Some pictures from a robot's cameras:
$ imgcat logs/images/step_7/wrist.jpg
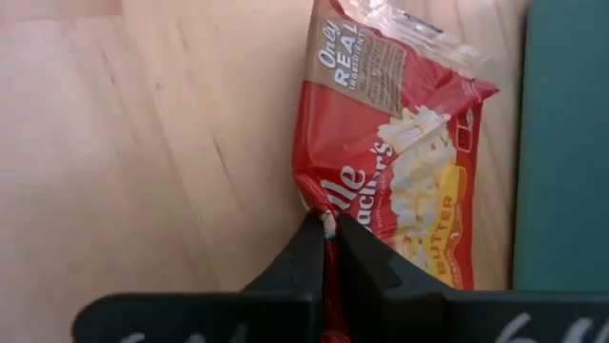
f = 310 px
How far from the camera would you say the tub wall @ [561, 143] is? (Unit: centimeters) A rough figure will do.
15
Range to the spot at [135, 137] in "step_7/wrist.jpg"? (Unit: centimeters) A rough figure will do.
9
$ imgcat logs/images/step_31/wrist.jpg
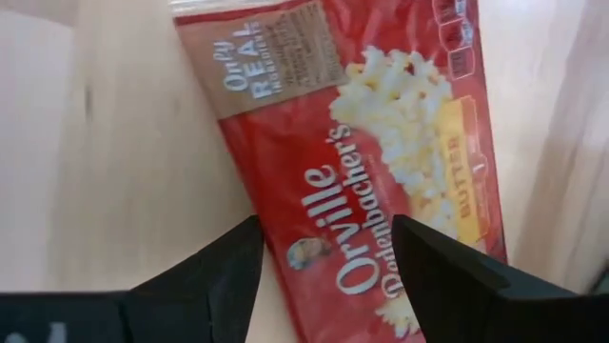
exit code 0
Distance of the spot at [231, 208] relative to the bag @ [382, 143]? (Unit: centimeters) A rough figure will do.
6
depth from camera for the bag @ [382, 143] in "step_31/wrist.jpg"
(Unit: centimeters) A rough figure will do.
11
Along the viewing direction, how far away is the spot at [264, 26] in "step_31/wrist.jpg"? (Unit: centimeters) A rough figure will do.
10
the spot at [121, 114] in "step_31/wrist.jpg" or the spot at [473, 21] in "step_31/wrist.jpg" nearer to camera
spot at [121, 114] in "step_31/wrist.jpg"
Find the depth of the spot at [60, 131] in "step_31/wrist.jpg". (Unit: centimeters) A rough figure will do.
9
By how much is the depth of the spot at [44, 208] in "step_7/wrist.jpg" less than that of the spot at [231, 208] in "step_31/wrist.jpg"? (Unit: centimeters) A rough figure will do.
3
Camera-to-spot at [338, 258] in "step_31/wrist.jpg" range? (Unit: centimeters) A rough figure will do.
11
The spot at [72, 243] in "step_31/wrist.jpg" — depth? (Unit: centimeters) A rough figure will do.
10
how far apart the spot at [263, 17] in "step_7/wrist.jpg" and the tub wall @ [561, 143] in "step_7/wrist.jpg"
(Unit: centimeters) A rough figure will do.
16
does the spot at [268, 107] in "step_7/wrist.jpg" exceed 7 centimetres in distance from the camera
Yes
